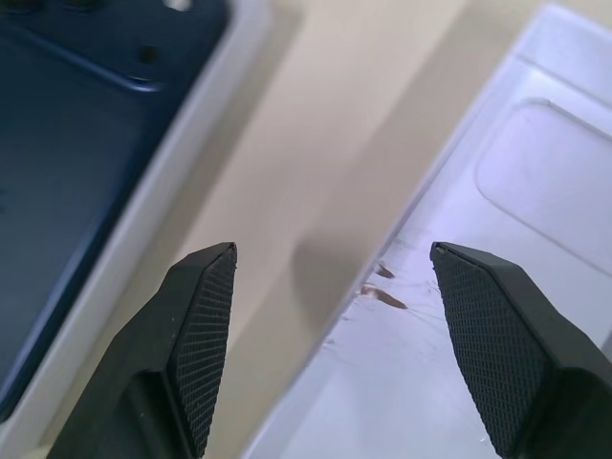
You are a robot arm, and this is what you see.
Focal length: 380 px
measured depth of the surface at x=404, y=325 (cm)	12
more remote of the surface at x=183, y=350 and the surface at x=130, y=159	surface at x=130, y=159
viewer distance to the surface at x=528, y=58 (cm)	12
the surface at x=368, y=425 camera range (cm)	11
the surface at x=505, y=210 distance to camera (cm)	12
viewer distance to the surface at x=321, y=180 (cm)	12
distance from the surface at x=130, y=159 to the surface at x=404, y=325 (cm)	10
